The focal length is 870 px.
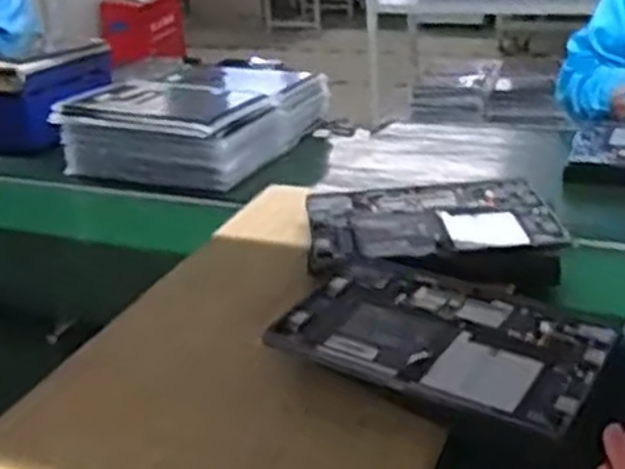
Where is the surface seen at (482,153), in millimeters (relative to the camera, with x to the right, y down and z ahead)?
(243, -116, 1253)

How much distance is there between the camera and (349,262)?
2.777 feet

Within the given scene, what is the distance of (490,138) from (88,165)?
58.1 cm

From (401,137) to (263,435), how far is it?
74.4 cm

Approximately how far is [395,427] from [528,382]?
0.357 feet

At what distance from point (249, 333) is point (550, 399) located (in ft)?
0.819

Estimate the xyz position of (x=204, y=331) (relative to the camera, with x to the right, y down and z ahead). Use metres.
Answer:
(-0.094, 0.084, 0.753)

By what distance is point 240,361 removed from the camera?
0.709 m

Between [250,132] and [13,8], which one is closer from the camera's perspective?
[250,132]

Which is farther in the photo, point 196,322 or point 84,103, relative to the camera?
point 84,103

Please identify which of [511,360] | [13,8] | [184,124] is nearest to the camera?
[511,360]

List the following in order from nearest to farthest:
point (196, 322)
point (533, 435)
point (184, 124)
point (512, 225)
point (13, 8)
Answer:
1. point (533, 435)
2. point (196, 322)
3. point (512, 225)
4. point (184, 124)
5. point (13, 8)

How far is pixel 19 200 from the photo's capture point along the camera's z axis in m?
1.287

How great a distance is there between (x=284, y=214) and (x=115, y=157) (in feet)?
1.170

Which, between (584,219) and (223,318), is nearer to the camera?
(223,318)

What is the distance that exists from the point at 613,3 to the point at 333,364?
0.863 metres

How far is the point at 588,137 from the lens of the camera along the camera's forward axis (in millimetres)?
1181

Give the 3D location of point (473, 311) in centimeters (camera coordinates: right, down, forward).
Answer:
(13.9, 6.7, 75.9)

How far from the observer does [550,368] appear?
0.680 m

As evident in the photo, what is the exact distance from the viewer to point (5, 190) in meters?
1.296

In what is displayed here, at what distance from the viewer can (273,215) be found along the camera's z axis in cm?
99.9

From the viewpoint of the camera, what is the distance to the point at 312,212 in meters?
0.957

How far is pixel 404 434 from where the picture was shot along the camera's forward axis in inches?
25.16
